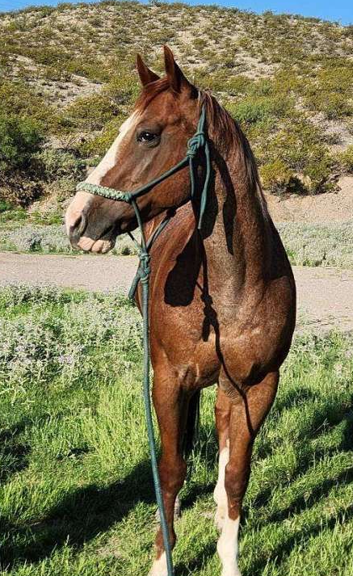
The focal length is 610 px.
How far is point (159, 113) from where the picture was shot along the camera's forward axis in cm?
232

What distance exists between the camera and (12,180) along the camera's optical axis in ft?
76.7

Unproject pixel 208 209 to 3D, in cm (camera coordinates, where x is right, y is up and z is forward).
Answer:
(13, 32, 248)

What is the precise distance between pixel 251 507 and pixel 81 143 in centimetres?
2519

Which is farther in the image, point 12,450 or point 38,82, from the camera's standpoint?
point 38,82

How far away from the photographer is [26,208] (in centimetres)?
2248

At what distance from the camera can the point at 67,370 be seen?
18.7 feet

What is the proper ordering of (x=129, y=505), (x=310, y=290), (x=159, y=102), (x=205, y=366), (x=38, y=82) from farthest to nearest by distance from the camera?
(x=38, y=82)
(x=310, y=290)
(x=129, y=505)
(x=205, y=366)
(x=159, y=102)

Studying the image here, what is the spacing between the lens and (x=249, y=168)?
2.55 m

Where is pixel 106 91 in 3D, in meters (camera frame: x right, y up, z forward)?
(-3.69, 10.29, 32.43)

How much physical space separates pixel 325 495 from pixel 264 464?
46 centimetres

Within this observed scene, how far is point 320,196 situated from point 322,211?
1095mm

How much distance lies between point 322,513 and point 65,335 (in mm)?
3871

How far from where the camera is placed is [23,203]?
2274 cm

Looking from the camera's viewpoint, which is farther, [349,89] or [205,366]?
[349,89]

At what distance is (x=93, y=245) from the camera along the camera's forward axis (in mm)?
2266

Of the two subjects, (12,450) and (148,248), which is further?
(12,450)

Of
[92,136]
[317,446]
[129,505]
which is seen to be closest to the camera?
[129,505]

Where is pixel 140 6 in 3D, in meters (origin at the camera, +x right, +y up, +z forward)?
(-3.05, 23.60, 52.12)

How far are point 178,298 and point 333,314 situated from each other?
6429mm

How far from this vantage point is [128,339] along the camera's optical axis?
6.77m

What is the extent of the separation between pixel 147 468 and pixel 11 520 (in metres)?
1.02

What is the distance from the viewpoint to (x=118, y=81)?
33.8 metres
